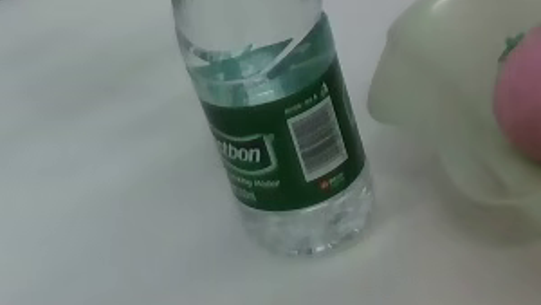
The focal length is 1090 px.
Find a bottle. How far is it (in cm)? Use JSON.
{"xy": [253, 33], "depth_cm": 41.0}
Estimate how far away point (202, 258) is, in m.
0.489
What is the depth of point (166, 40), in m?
0.689
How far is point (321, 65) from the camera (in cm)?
42.2
